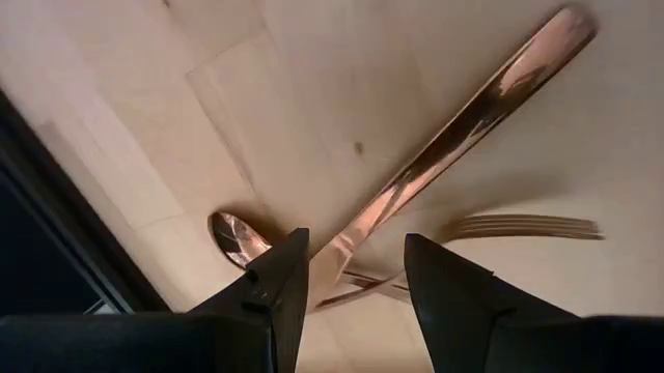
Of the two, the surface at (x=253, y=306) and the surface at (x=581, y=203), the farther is the surface at (x=581, y=203).
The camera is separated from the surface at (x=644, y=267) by 128 millimeters.
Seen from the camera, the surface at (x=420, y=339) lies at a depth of 178 millimeters.
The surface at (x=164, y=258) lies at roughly 205 millimeters from the camera.
